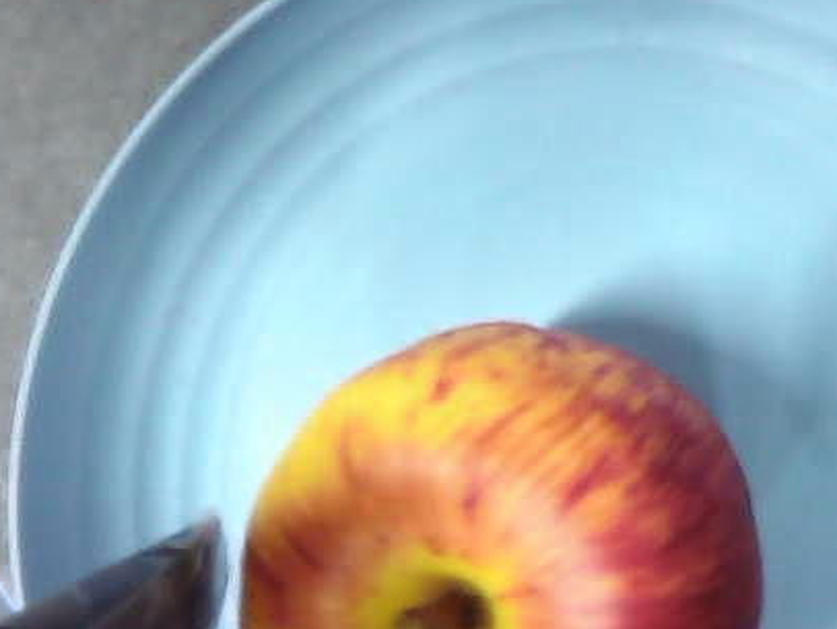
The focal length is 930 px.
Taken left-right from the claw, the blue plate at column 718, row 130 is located 1 inch to the right.
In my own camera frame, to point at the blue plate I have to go up.
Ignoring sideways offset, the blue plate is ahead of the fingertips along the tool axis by 2 inches.
